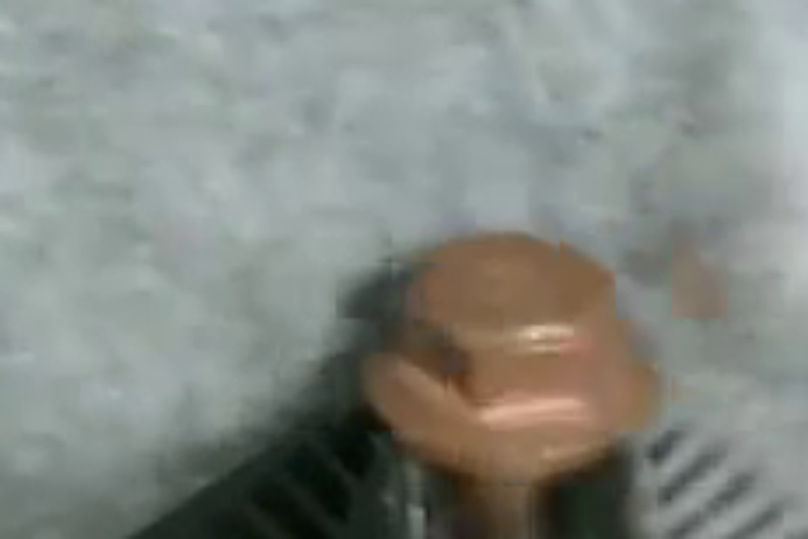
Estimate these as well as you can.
Quick check: the copper bolt at pixel [512, 358] wider than 0.3 in?
[A] No [B] Yes
[B] Yes
Give me the depth of the copper bolt at pixel [512, 358].
[A] 9.0 in [B] 4.3 in
[B] 4.3 in
